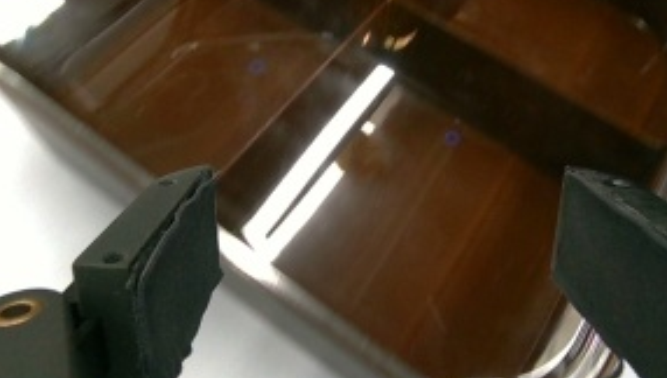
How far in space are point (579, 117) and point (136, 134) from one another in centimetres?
19.4

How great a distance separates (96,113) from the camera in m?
0.23

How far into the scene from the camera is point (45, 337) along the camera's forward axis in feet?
0.20

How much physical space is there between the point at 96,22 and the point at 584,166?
9.48 inches

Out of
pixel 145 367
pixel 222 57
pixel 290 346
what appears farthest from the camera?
pixel 222 57

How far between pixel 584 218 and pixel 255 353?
0.462 feet

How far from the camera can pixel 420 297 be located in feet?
0.68

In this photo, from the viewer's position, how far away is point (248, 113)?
239 mm

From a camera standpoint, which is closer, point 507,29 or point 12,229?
point 12,229

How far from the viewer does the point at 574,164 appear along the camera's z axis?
22.3 centimetres

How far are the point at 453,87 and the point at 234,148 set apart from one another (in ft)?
0.34

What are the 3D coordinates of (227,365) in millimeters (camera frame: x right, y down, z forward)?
(-40, 66, 193)

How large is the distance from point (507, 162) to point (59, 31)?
21.8 cm

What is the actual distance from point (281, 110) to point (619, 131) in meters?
0.14

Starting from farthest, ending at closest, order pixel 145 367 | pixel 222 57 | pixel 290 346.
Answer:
pixel 222 57, pixel 290 346, pixel 145 367

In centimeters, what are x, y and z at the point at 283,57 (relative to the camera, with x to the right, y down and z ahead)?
(-2.5, -6.7, 25.4)

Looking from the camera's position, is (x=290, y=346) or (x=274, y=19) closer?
(x=290, y=346)

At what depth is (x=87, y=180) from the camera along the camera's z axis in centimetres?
22.2

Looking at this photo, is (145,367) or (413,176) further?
(413,176)

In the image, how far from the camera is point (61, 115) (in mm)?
172

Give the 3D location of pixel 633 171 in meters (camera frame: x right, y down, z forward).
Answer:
(0.124, -0.007, 0.205)

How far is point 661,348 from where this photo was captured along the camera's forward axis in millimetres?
74

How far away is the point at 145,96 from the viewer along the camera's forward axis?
0.24 meters
